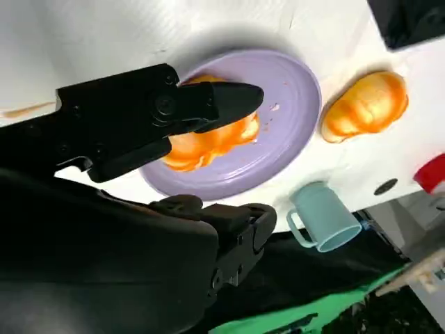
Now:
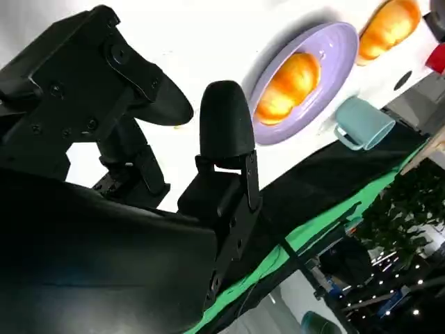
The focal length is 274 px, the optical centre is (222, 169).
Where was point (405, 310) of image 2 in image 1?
out of view
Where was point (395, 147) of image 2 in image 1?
[367, 261]
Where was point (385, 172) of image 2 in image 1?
[351, 288]
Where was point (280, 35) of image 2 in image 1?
[203, 44]
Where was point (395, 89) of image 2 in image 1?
[375, 193]
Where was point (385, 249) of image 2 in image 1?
out of view
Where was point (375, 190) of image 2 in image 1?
[337, 304]
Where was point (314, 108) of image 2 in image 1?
[258, 174]
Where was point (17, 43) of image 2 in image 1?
out of view
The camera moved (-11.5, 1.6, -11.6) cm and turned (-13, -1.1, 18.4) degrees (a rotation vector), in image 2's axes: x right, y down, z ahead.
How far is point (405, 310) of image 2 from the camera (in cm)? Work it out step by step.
In image 1: out of view, so can't triangulate
Depth ≈ 444.9 cm
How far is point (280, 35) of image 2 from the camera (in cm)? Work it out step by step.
In image 1: (203, 44)
Lens distortion: small
Corrected for the turn = (203, 44) rotated by (13, 1.1, -18.4) degrees = (151, -26)
Parallax in x = 151 − 280 = -129 px
Pixels from centre = 151 − 222 = -71 px
Depth = (focal length × move right − pixels from centre × move ahead) / parallax = (274 × (-11.5) − (-71) × (-11.6)) / (-129) = (-3151 − 823.6) / (-129) = -3974.6 / (-129) = 30.8 cm
